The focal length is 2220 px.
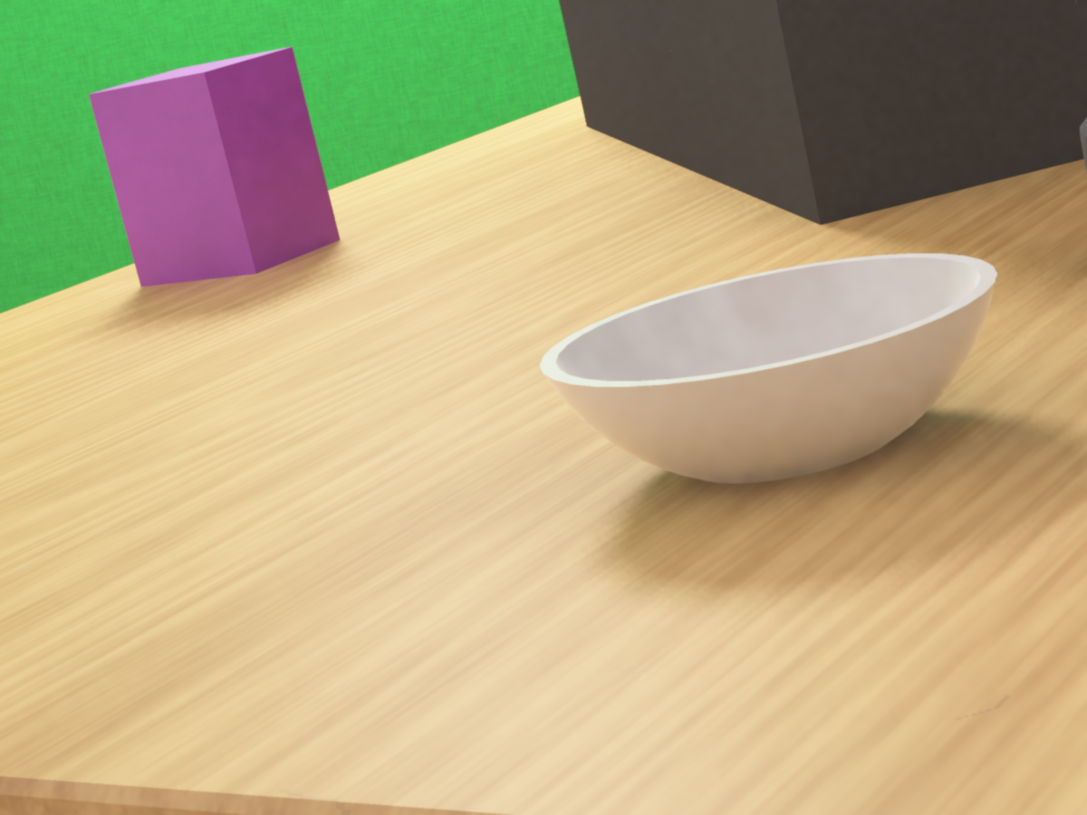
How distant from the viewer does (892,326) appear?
1.420ft

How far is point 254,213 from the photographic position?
31.59 inches

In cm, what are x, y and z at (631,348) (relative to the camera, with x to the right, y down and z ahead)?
(1.7, -1.2, 43.9)

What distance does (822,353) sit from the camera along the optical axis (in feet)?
1.218

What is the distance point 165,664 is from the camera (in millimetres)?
374

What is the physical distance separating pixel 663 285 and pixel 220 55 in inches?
100.19

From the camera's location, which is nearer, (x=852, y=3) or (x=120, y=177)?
(x=852, y=3)

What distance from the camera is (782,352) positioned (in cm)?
44.4

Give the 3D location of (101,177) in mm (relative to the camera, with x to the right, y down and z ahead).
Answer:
(-617, -320, 3099)

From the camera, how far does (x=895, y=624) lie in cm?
31.5

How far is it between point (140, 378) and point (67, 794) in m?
0.329

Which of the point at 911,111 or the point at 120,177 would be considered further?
the point at 120,177

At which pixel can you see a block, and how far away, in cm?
(216,168), 79.7 cm

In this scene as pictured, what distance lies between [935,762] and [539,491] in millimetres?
169

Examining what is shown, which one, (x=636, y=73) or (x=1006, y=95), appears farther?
(x=636, y=73)

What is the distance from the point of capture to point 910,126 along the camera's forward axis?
63.7 cm

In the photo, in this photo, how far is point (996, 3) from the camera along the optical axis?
2.081ft

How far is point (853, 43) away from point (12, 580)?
0.299 metres
